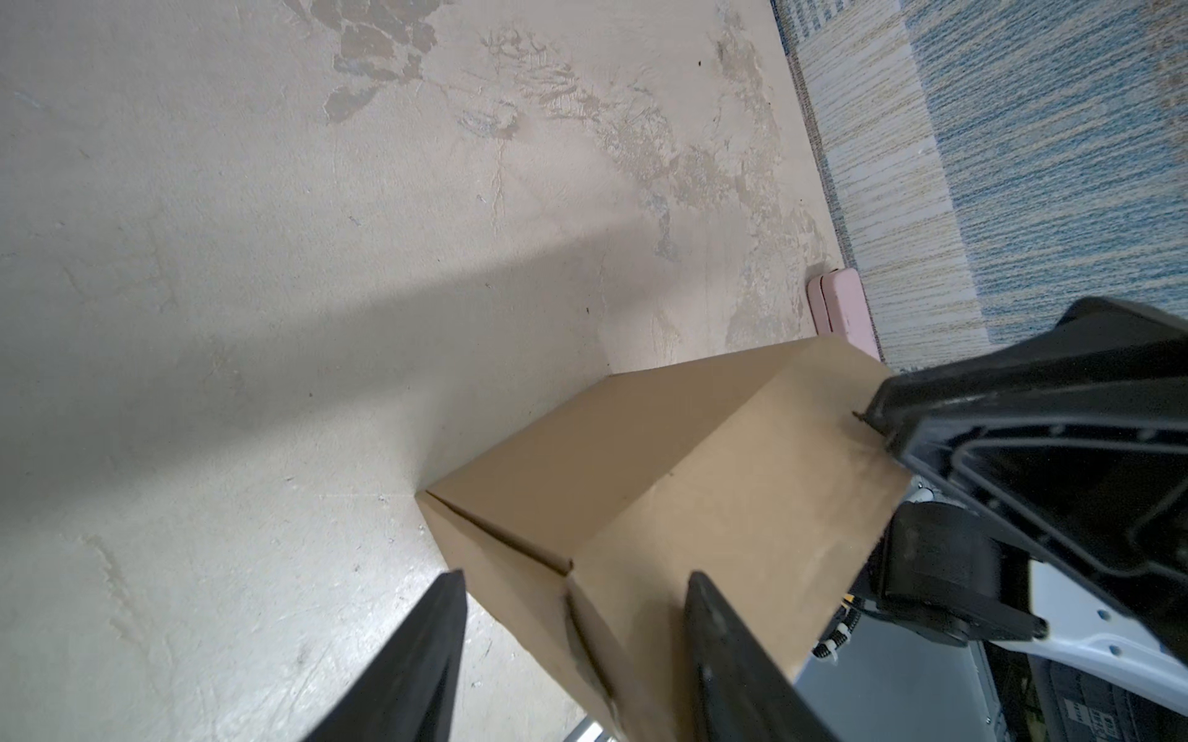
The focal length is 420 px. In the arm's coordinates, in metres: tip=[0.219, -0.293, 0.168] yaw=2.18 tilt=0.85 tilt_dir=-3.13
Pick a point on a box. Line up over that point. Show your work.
Box: at (715, 465)
Going straight down, the gripper lands at: (574, 594)
Offset right in the image ≈ 0.049 m
Offset up in the image ≈ 0.027 m
Image right, in the arm's axes = (cos(yaw), sin(yaw)) = (cos(2.18), sin(2.18)) = (-0.572, 0.820)
Image up, in the arm's axes = (-sin(yaw), cos(yaw)) = (-0.820, -0.572)
Move = offset right × image right + offset up × image up = 0.049 × (-0.572, 0.820) + 0.027 × (-0.820, -0.572) = (-0.050, 0.025) m
Goal = tip + move = (0.219, -0.293) + (-0.050, 0.025) = (0.169, -0.268) m
Distance to move = √((-0.050)² + 0.025²) = 0.056 m
Lined up already (within 0.02 m)? 0.056 ≥ 0.02, so no
